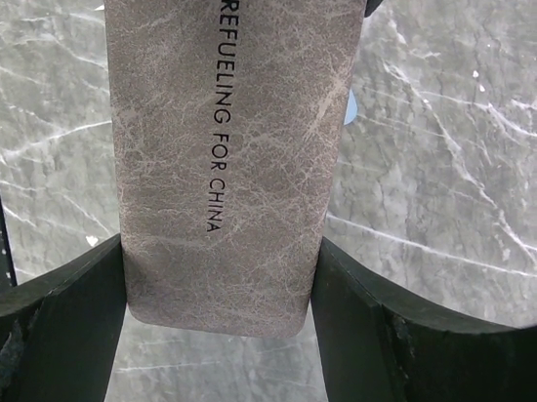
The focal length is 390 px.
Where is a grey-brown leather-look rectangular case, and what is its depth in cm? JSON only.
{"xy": [231, 55], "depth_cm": 9.8}
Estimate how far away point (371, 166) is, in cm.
27.6
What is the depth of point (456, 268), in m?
0.284
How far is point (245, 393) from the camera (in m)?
0.321
